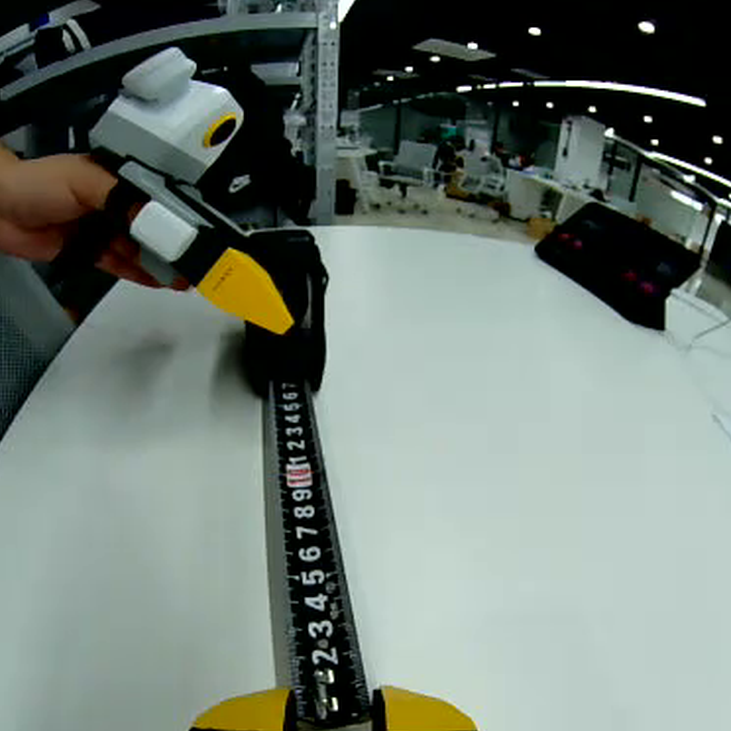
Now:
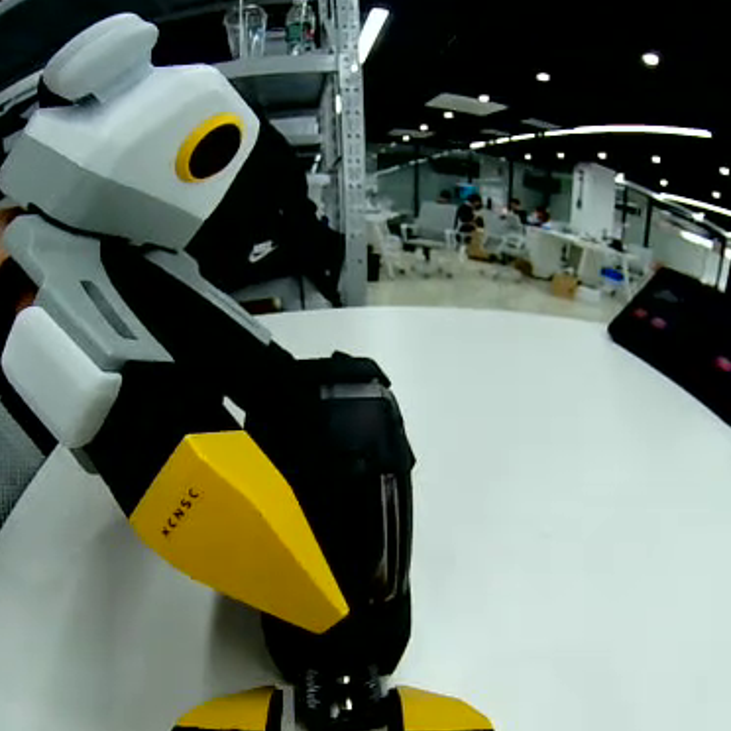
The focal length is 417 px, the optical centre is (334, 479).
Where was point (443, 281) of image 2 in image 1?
[417, 217]
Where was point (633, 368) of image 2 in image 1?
[555, 280]
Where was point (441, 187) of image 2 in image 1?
[423, 127]
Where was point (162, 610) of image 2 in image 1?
[178, 386]
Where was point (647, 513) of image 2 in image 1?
[522, 354]
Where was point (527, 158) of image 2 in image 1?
[515, 105]
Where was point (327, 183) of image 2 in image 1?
[303, 123]
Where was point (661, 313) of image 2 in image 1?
[581, 236]
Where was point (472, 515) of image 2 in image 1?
[383, 340]
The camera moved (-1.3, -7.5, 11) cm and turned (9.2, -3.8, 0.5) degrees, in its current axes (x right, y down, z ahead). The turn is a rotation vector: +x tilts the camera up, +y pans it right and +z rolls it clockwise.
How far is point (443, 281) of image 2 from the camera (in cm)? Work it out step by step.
Same point in image 1: (417, 217)
Lens distortion: too large to triangulate
Depth by eye: about 350.6 cm
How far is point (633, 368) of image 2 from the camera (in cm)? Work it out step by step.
Same point in image 1: (555, 280)
Lens distortion: too large to triangulate
Depth by eye: about 36.8 cm
